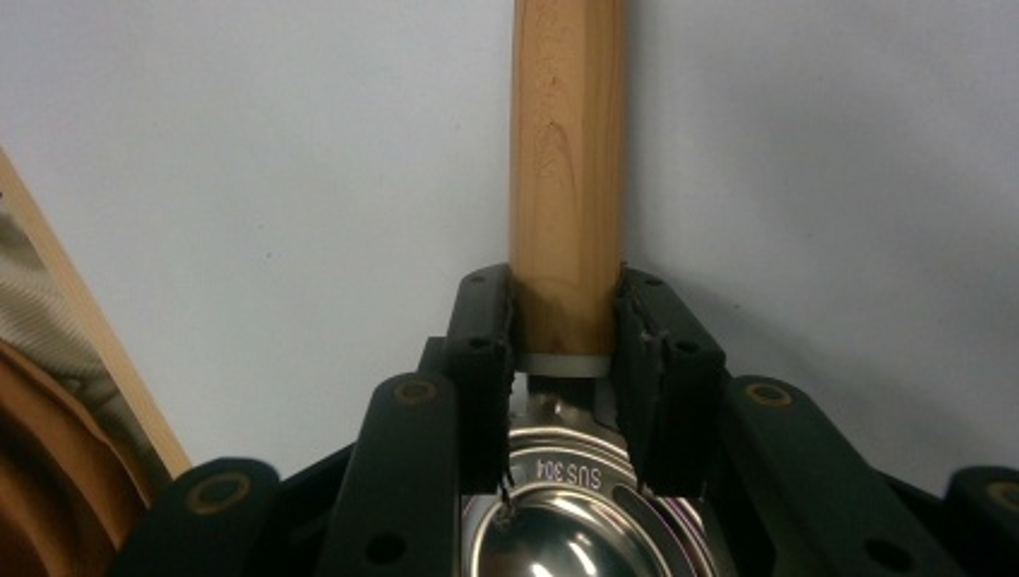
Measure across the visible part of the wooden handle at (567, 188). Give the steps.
Real size ~ 2.0 cm
Endpoints: (510, 188), (623, 188)
Size in the image = 623 - 510 = 113 px
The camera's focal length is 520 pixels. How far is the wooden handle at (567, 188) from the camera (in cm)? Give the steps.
Distance = focal length * real size / size in the image = 520 * 2.0 / 113 = 9.2 cm
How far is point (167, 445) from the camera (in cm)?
15.7
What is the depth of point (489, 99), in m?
0.12
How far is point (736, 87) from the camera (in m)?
0.10
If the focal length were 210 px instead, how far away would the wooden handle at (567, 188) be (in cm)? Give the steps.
Distance = focal length * real size / size in the image = 210 * 2.0 / 113 = 3.7 cm
